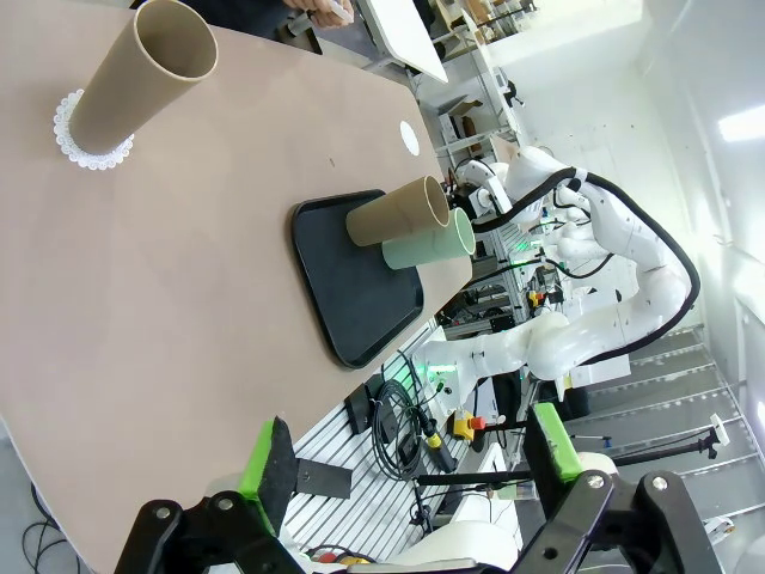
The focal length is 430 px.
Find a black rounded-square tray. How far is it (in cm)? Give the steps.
Position in the image: (365, 301)
Opposite edges: (331, 197), (386, 344)
Size in pixels = sqrt((386 - 331)^2 + (344 - 197)^2) = 157 px
Physical size: about 26.4 cm
Distance = focal length * physical size / size in pixels = 430 * 26.4 / 157 = 72.3 cm
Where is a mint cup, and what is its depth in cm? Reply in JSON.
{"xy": [452, 242], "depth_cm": 72.8}
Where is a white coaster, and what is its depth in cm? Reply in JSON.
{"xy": [86, 160], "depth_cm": 34.5}
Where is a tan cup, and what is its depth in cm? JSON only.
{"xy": [132, 68], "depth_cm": 25.9}
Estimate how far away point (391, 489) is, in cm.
90.9
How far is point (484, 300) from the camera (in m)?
2.886
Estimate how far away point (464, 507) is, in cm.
105.9
